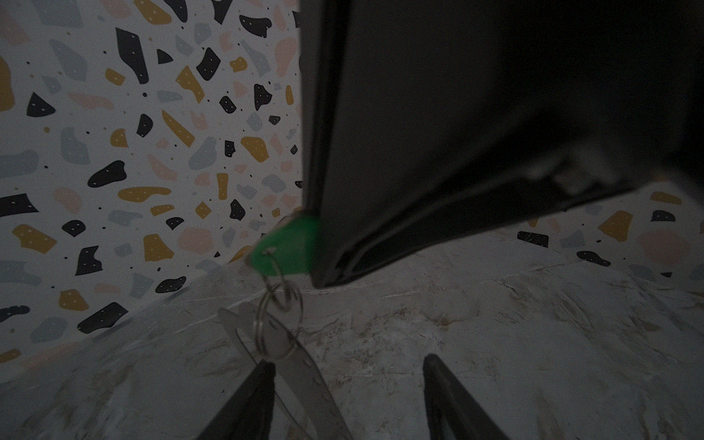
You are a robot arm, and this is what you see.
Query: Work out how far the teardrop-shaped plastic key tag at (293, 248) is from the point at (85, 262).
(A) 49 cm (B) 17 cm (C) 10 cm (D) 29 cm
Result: (A)
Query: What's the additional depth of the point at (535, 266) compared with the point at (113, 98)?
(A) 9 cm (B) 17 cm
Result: (A)
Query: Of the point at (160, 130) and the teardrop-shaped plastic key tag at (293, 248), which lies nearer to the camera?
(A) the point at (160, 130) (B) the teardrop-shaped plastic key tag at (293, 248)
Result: (B)
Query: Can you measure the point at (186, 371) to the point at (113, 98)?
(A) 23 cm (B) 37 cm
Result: (B)
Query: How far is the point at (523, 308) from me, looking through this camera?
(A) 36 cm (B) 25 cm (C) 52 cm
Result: (A)
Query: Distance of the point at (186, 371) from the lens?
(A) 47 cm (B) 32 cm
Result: (B)
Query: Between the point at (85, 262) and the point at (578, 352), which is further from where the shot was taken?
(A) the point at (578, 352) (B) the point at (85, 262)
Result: (B)
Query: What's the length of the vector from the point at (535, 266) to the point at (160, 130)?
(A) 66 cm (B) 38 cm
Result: (A)
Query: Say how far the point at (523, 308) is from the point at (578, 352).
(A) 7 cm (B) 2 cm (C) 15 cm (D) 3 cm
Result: (A)
